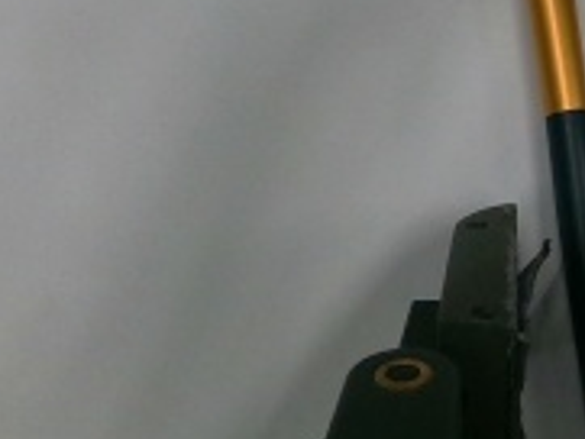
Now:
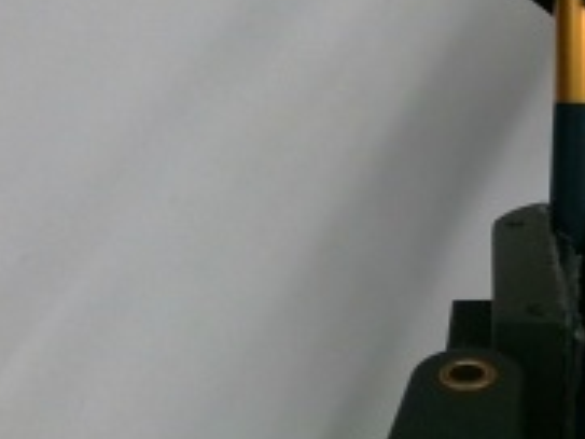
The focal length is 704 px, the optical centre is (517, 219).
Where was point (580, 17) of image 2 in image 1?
moved
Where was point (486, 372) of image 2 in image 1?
on the gripper
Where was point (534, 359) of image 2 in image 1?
on the gripper
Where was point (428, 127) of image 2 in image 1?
[254, 334]
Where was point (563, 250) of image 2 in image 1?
on the gripper
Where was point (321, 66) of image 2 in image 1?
out of view
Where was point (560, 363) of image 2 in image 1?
on the gripper
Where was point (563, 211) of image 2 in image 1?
on the gripper
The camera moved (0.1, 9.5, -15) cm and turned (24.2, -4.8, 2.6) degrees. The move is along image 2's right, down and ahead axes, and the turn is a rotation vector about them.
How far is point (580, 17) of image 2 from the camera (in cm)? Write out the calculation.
In image 1: it moved, so can't triangulate
Estimated depth ≈ 8.7 cm
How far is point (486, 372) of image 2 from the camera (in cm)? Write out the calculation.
In image 1: it moves with the camera, so can't triangulate
Estimated depth ≈ 6.6 cm
